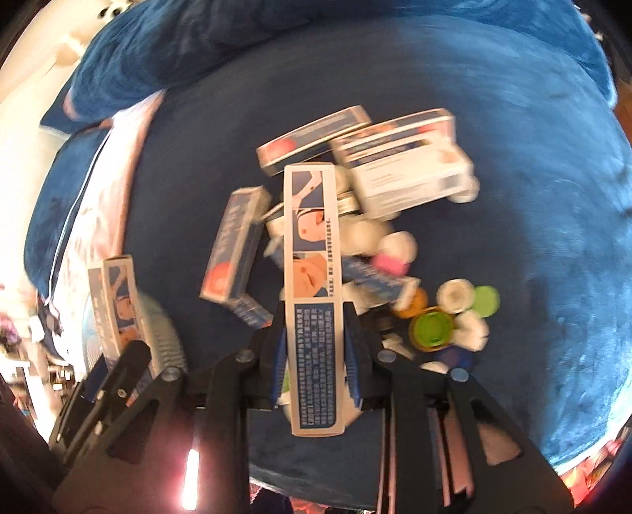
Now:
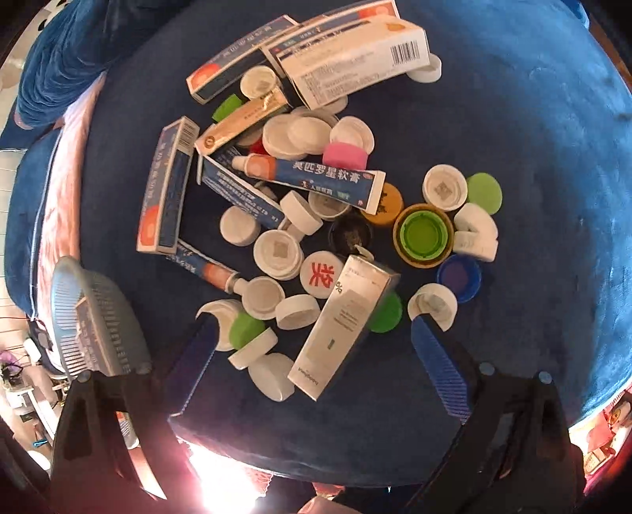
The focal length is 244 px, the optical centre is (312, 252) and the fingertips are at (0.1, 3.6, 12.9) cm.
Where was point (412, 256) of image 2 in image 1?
[420, 342]
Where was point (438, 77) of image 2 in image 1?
[473, 199]
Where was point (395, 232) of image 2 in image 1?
[411, 325]
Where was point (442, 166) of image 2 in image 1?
[458, 279]
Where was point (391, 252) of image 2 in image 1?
[407, 338]
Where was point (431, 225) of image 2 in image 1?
[438, 323]
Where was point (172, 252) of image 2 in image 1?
[233, 305]
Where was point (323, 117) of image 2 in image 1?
[379, 221]
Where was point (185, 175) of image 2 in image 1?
[253, 244]
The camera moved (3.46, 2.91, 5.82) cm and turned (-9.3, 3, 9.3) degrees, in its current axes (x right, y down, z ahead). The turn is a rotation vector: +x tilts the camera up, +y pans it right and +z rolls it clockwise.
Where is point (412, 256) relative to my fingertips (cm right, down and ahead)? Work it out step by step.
Same point in image 1: (420, 342)
Lens distortion: too large to triangulate
Depth ≈ 13.8 cm
Right of the camera ≈ 6.1 cm
Down from the camera ≈ 0.2 cm
Offset = (right, down, depth) - fingertips = (6.1, 0.2, 13.8) - (0.1, 3.6, 12.9) = (6.0, -3.4, 0.9) cm
Would closing now pinch that exact spot? no
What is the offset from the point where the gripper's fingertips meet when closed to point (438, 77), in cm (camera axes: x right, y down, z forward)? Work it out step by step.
Same point in image 1: (473, 199)
Lens distortion: too large to triangulate
Depth ≈ 13.8 cm
Right of the camera ≈ 10.2 cm
Down from the camera ≈ -14.0 cm
Offset = (right, down, depth) - fingertips = (10.2, -14.0, 13.8) - (0.1, 3.6, 12.9) = (10.1, -17.6, 0.9) cm
Would closing now pinch that exact spot? no
